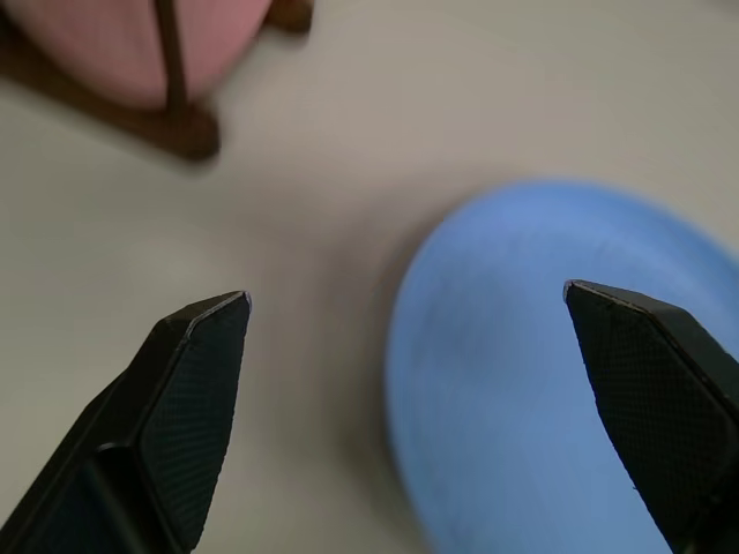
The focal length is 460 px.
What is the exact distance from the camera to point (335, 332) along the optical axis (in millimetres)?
171

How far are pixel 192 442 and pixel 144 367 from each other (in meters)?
0.014

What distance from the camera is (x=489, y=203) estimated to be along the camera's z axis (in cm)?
19.4

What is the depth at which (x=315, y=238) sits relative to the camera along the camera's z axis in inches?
7.42

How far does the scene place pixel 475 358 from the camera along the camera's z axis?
0.171m

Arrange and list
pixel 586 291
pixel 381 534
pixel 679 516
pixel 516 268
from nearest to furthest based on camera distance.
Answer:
1. pixel 679 516
2. pixel 586 291
3. pixel 381 534
4. pixel 516 268

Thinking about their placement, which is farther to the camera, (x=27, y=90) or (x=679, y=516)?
(x=27, y=90)

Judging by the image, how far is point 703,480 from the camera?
0.062 metres

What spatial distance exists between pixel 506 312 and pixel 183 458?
14.6 centimetres

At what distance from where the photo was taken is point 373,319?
0.581 ft

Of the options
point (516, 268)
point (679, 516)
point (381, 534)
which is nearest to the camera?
point (679, 516)

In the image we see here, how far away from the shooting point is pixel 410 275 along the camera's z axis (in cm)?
17.4

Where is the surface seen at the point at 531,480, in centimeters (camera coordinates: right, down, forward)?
(5.8, 7.0, 15.5)

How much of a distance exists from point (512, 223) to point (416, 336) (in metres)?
0.073

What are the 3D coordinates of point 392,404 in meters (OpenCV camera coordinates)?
(0.010, 0.044, 0.157)

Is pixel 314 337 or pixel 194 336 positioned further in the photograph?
pixel 314 337

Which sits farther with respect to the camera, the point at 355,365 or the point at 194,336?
the point at 355,365

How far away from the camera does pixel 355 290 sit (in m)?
0.181

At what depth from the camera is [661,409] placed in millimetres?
71

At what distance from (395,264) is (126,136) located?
0.126m

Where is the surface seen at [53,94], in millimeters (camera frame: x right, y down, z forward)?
(-124, -73, 181)

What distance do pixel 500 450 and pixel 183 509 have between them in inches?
4.71

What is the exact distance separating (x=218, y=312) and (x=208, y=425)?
0.065ft
